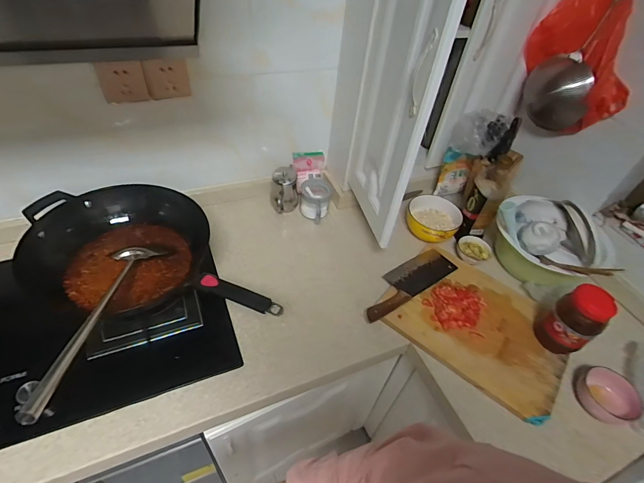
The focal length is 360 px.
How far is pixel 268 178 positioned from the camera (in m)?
1.10

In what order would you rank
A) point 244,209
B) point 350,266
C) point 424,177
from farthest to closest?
point 424,177, point 244,209, point 350,266

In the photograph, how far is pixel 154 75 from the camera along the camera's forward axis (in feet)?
2.51

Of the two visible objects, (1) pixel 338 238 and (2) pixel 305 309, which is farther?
(1) pixel 338 238

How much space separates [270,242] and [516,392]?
675 millimetres

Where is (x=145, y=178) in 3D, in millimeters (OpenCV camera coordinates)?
(-497, -178, 1018)

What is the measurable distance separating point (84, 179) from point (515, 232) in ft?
3.71

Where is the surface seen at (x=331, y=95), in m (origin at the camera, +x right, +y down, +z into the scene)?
(0.026, -0.397, 0.989)

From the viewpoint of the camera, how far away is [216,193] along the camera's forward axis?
1070mm

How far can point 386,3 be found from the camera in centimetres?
69.3

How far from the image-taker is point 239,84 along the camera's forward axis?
0.90 meters

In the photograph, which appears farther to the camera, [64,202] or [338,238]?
[338,238]

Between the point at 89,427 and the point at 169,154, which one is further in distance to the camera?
the point at 169,154

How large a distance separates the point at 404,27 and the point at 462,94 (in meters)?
0.39

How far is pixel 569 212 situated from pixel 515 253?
0.598 feet

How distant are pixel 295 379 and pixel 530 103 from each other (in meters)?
0.95

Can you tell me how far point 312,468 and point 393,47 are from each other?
706 mm

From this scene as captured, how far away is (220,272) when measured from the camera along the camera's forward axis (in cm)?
89.0

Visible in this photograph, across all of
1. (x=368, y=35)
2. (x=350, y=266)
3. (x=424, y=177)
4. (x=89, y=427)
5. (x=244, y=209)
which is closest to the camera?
(x=89, y=427)

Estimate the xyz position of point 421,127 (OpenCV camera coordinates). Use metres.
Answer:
(0.177, -0.203, 0.644)

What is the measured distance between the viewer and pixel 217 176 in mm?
1057

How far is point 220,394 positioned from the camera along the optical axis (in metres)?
0.70

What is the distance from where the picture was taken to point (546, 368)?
31.08 inches
